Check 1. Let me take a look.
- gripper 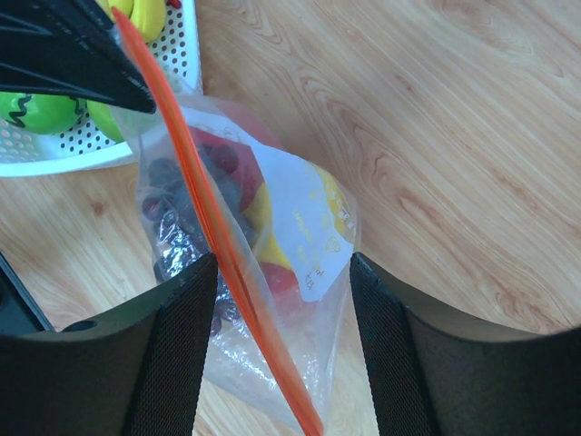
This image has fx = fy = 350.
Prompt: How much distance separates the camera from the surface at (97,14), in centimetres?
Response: It's about 11.0 centimeters away.

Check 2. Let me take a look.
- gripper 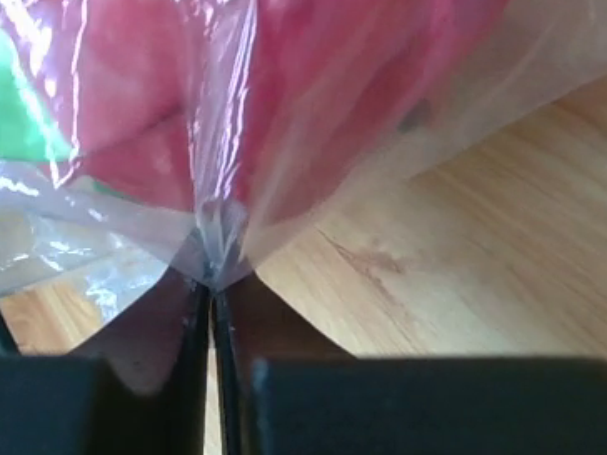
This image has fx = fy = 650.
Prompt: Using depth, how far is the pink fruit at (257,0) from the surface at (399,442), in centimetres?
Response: Straight line: 7.5 centimeters.

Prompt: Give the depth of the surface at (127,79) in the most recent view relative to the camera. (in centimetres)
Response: Approximately 10.1 centimeters.

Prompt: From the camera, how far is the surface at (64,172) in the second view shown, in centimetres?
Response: Roughly 11.0 centimeters.

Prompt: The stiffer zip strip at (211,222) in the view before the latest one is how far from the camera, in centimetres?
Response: About 12.7 centimeters.

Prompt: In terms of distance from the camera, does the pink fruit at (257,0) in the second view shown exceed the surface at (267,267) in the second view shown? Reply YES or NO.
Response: NO

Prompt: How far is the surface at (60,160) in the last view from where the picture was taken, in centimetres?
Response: 10.9 centimeters, roughly.

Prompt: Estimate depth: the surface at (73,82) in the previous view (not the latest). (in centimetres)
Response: 12.1 centimeters from the camera.

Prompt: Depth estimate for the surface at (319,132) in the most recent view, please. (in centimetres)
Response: It's about 10.7 centimeters away.

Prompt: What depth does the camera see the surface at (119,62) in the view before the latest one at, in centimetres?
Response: It's roughly 11.4 centimeters from the lens.

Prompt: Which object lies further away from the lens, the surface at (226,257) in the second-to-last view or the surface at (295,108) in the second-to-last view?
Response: the surface at (295,108) in the second-to-last view

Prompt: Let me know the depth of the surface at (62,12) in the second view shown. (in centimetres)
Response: Looks like 10.3 centimeters.

